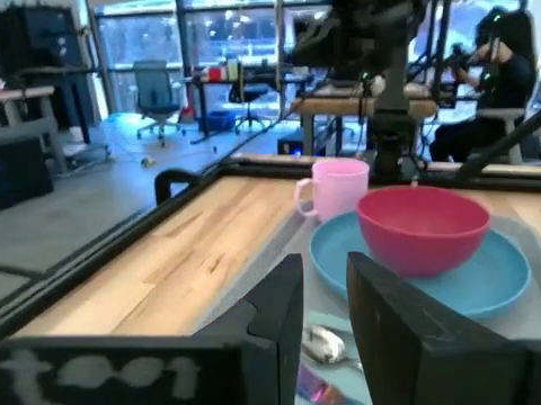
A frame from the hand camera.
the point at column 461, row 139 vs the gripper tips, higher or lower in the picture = higher
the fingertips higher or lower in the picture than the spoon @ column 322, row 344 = higher
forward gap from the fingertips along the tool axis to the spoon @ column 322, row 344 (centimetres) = 18.0
